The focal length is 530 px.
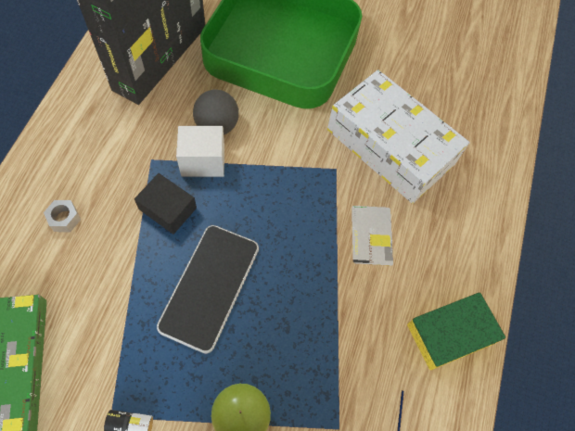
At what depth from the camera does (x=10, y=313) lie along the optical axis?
63.4 centimetres

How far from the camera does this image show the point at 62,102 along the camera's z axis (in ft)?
2.631

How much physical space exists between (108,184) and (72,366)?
25.2 centimetres

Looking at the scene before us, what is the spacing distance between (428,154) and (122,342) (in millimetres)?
466

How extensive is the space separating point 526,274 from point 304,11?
2.984 feet

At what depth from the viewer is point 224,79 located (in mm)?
831

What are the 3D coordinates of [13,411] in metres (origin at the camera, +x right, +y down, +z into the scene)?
(-0.309, 0.221, 0.589)

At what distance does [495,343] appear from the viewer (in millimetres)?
680

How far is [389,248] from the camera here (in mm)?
732

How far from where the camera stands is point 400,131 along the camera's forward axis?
2.427ft

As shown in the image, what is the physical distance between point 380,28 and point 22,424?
77.5 cm

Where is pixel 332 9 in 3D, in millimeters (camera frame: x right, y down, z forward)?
(74, -341, 890)

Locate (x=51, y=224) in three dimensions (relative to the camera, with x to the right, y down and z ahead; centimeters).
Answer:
(-31.3, 1.2, 69.6)

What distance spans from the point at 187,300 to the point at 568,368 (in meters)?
1.041

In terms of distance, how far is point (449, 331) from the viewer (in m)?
0.657

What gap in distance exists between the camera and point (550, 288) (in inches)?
54.53

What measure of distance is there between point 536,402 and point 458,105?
2.623 ft

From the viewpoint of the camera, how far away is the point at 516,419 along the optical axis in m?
1.246
